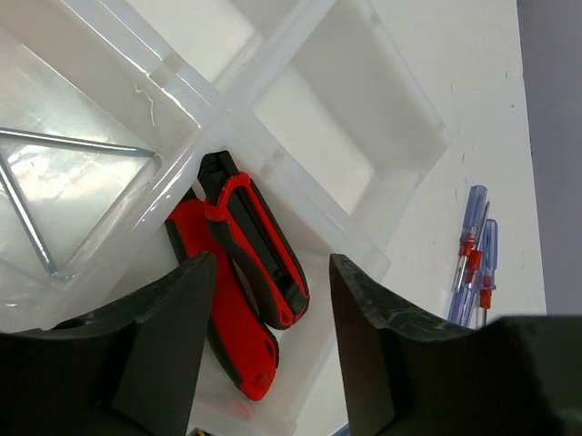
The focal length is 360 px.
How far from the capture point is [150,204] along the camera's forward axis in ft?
0.477

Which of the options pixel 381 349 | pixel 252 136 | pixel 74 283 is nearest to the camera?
pixel 381 349

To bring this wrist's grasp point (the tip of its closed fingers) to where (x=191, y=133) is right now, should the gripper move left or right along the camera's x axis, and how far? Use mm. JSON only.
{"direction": "left", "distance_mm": 36}

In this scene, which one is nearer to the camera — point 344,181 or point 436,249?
point 344,181

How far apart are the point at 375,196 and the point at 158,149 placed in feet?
0.606

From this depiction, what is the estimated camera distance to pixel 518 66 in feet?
1.541

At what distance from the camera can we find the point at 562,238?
1.764 feet

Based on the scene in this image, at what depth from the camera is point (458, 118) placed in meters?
0.399

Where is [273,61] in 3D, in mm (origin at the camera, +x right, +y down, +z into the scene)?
(-5, -79, 175)

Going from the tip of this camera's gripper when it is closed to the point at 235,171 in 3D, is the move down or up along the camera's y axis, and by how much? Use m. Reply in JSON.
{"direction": "up", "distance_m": 0.040}

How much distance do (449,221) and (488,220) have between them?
0.193ft

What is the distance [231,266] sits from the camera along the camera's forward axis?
0.750 feet

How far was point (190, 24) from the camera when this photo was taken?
23.6cm

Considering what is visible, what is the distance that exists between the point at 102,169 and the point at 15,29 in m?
0.076

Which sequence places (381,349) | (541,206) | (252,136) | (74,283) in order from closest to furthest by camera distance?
(381,349) → (74,283) → (252,136) → (541,206)

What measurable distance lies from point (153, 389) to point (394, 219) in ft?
0.770

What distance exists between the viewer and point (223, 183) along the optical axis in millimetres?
164

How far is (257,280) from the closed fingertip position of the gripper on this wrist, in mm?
61

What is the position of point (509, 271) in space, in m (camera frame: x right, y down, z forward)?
(0.294, 0.065, 0.460)

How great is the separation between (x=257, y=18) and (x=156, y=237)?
0.172m

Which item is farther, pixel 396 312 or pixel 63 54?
pixel 63 54

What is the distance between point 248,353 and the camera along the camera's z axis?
9.28 inches

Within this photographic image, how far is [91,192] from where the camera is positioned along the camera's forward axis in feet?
0.669

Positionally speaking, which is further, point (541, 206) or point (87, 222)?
point (541, 206)

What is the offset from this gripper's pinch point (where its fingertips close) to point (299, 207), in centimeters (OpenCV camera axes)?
(1.3, -2.4, 3.7)

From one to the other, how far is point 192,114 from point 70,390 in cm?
12.5

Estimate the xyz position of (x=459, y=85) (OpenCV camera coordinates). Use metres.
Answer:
(0.198, -0.153, 0.400)
